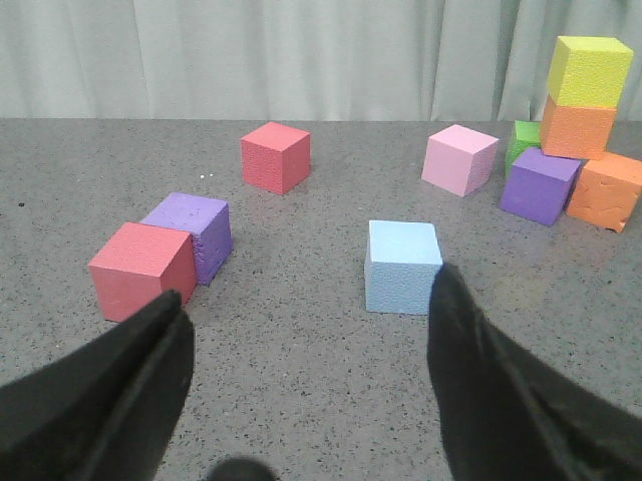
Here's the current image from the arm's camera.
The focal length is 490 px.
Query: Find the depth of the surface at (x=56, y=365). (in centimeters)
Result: 7.5
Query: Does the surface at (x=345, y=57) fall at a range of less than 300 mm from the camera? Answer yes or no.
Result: No.
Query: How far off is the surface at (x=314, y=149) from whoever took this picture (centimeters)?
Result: 70.9
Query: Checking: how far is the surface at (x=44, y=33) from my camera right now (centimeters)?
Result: 71.3
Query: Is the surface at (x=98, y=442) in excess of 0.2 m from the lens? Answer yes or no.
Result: No.
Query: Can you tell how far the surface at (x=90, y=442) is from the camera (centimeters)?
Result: 7.2
